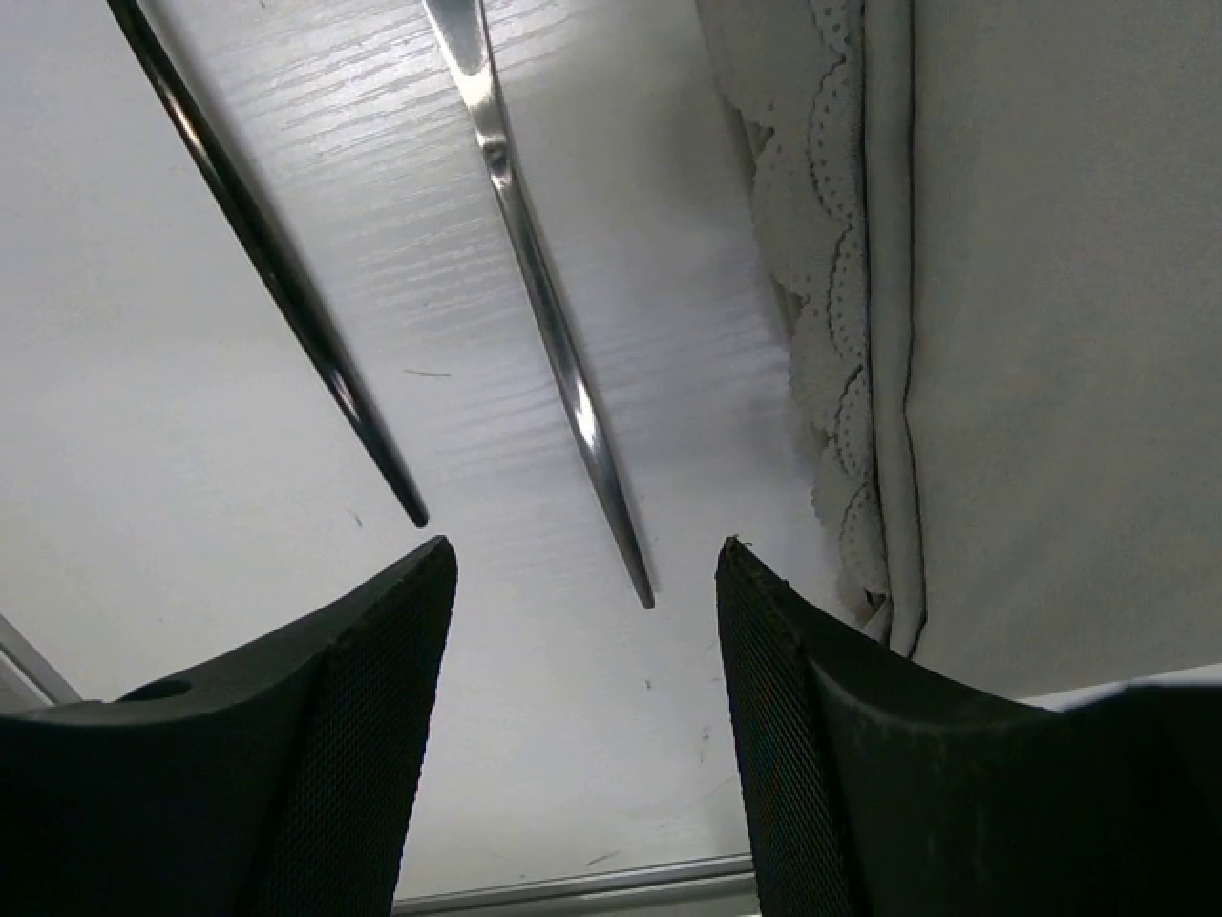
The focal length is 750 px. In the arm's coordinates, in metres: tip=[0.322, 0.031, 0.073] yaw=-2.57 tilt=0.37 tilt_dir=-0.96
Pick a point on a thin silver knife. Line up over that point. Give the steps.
Thin silver knife: pixel (461, 27)
Spot straight below the gripper: (593, 414)
Offset right in the image ≈ -0.028 m
Offset up in the image ≈ 0.092 m
Image right, in the arm's axes = (cos(yaw), sin(yaw)) = (cos(-2.57), sin(-2.57)) = (-0.841, -0.541)
Image up, in the arm's axes = (-sin(yaw), cos(yaw)) = (0.541, -0.841)
Move = offset right · image right + offset up · image up = -0.028 · (-0.841, -0.541) + 0.092 · (0.541, -0.841) = (0.073, -0.062) m
New position = tip + move = (0.322, 0.031) + (0.073, -0.062) = (0.395, -0.031) m
Length of the move = √(0.073² + (-0.062)²) = 0.096 m
Lined up already (within 0.02 m)? 0.096 ≥ 0.02, so no
